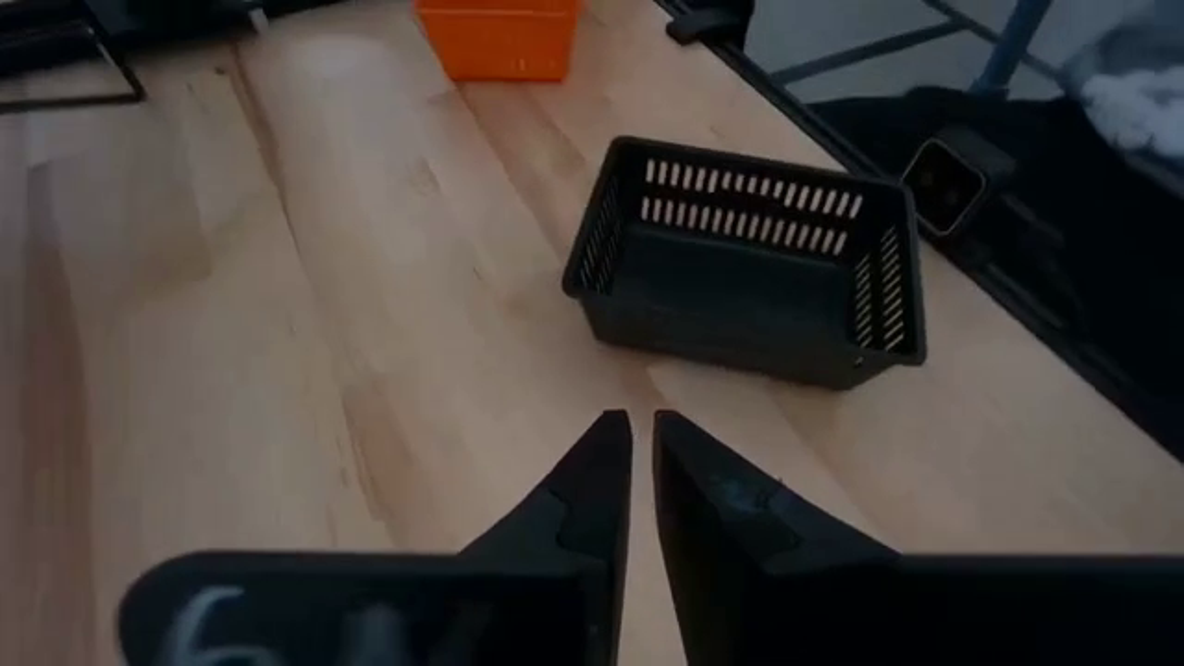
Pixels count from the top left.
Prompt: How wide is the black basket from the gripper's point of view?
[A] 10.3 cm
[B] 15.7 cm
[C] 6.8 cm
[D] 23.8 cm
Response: [B]

